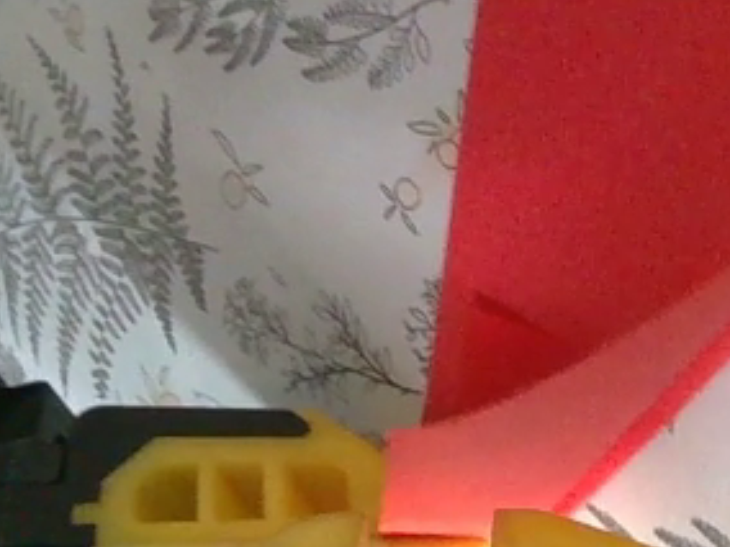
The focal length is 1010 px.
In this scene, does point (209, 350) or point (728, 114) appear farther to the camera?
point (209, 350)

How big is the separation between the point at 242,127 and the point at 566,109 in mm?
83

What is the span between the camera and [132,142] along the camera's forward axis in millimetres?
240

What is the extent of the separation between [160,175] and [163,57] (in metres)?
0.03

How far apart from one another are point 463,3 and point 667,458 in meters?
0.07

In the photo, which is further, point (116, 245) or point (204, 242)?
point (116, 245)

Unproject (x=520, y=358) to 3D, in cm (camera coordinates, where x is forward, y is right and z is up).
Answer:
(16.0, 2.5, -1.3)

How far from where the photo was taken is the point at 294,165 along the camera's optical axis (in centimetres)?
19.6

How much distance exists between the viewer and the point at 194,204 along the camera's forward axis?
0.738 feet

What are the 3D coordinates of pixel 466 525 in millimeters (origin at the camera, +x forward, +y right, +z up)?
(165, 17, -40)

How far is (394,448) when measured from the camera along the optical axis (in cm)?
17.0

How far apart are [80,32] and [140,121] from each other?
1.30 inches

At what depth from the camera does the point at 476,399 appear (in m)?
0.17

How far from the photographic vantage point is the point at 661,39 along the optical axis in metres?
0.13

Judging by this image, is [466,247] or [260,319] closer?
[466,247]

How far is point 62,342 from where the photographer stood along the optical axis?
0.29 metres

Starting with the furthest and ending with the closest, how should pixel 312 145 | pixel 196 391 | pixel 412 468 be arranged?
pixel 196 391 → pixel 312 145 → pixel 412 468

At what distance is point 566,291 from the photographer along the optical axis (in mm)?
150

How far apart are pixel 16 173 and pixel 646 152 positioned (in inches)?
8.27

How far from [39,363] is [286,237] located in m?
0.13

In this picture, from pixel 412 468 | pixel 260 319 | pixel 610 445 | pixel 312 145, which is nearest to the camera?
pixel 610 445

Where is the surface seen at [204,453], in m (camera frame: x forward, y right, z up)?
(0.170, -0.026, -0.029)

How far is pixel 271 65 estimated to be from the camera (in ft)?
0.64
